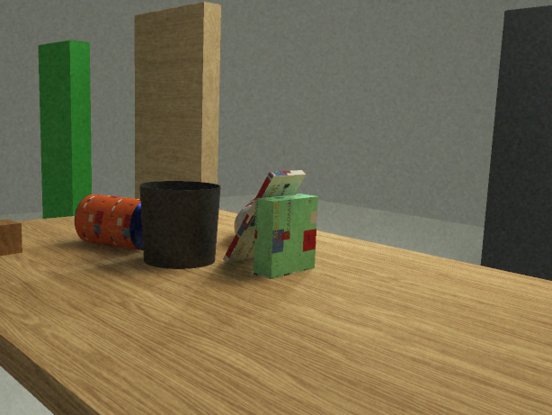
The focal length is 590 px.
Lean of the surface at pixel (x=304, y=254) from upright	0°
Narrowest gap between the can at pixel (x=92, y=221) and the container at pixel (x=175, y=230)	2.1 centimetres
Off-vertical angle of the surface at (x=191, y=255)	3°
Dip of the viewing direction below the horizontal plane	8°
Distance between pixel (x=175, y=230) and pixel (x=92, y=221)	17.4 centimetres
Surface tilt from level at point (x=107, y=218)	73°
